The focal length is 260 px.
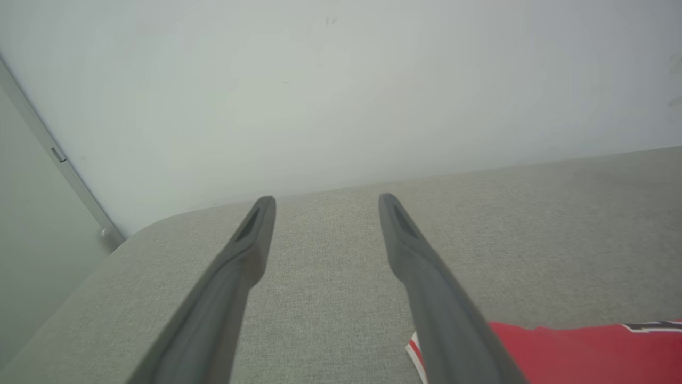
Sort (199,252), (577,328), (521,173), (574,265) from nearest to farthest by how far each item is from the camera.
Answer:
(577,328), (574,265), (199,252), (521,173)

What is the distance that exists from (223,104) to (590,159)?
2.204 ft

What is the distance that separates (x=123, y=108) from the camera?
0.529 metres

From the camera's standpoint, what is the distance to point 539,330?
0.190 meters

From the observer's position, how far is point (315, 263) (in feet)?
0.950

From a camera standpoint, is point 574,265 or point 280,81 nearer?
point 574,265

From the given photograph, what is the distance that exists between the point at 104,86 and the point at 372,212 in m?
0.595

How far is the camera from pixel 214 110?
0.535 meters

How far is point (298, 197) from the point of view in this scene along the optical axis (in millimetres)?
439

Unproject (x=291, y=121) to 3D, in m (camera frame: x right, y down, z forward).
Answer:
(-0.105, -0.132, 0.548)

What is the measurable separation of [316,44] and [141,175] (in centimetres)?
51.5

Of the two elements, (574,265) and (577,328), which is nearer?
(577,328)

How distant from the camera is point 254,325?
23.4 centimetres

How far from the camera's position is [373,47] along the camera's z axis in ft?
1.572

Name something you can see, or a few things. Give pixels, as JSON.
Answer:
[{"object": "garment", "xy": [586, 352]}]

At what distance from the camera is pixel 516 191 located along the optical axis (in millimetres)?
353

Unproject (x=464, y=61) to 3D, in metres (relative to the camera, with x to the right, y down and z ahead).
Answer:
(0.234, -0.235, 0.490)

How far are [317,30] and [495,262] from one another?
1.499 ft
